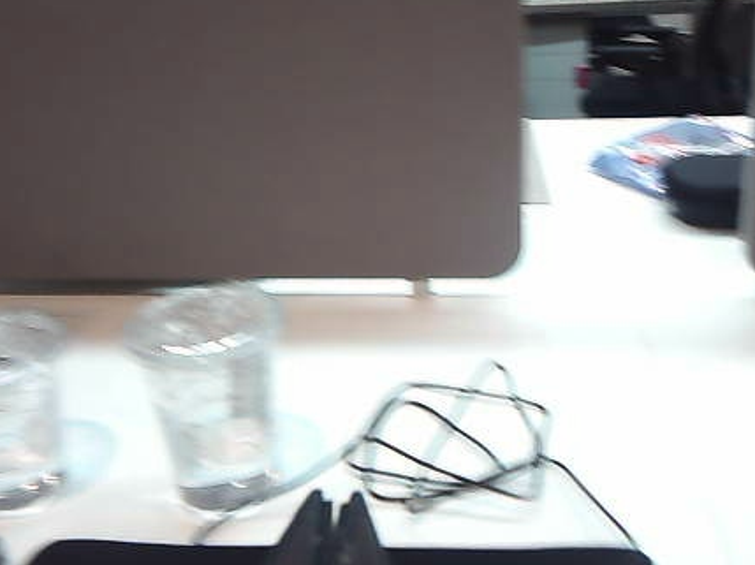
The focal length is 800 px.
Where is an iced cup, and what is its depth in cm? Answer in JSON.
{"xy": [208, 395], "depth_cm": 47.3}
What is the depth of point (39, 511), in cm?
51.6
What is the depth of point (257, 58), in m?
0.707
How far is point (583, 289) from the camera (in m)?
0.794
